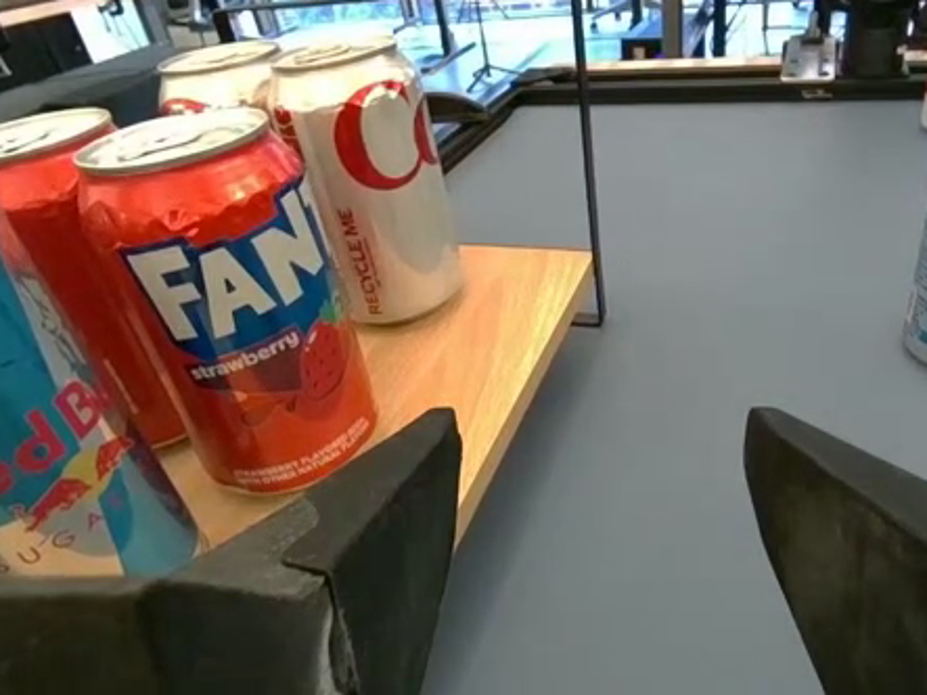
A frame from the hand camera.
(1) Would pushing the drink can located at column 350, row 105 toward the red can located at column 15, row 153 send it rightward in this image?
[A] yes [B] no
Solution: B
(2) From the camera's view, which side of the red can located at column 15, row 153 should you push, right or left, to slide it away from the drink can located at column 350, row 105?
[A] left [B] right
Solution: B
